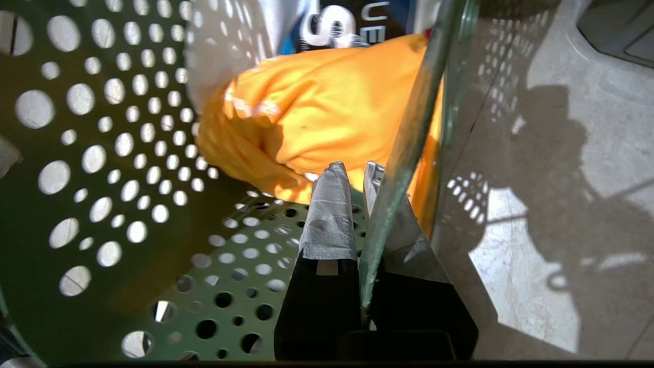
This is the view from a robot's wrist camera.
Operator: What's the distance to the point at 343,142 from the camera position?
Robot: 10.0 inches.
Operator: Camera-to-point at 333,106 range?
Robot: 9.9 inches.
